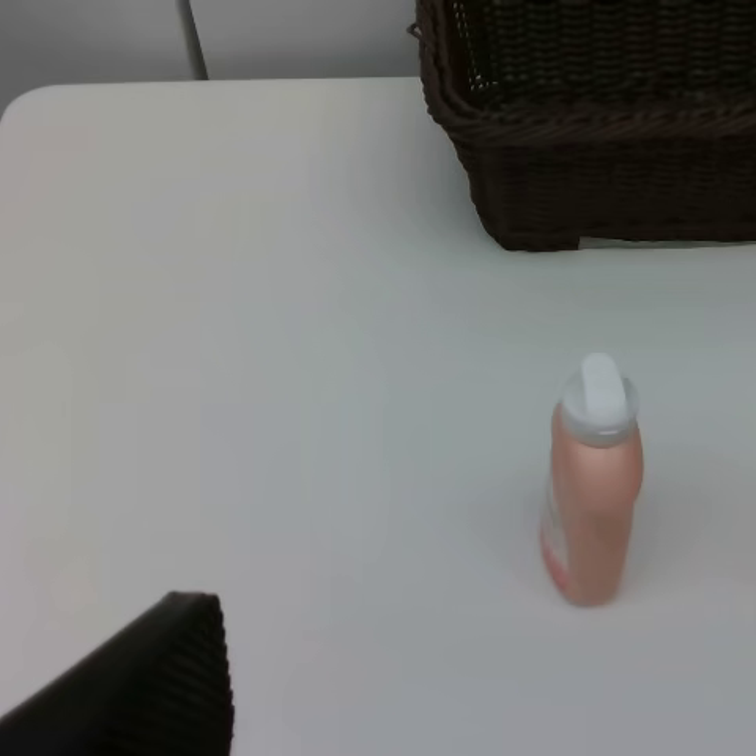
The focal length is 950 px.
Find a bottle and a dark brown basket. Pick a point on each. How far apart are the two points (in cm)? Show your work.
Bottle: pixel (594, 484), depth ≈ 34.0 cm
Dark brown basket: pixel (630, 118), depth ≈ 45.2 cm
Gap across the image ≈ 16.3 cm
Depth gap = 45.2 − 34.0 = 11.2 cm
Total distance = √(gap across the image² + depth gap²) = √(16.3² + 11.2²) = 19.8 cm
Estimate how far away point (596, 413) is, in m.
0.332
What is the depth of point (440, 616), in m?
0.398
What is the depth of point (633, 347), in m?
0.496
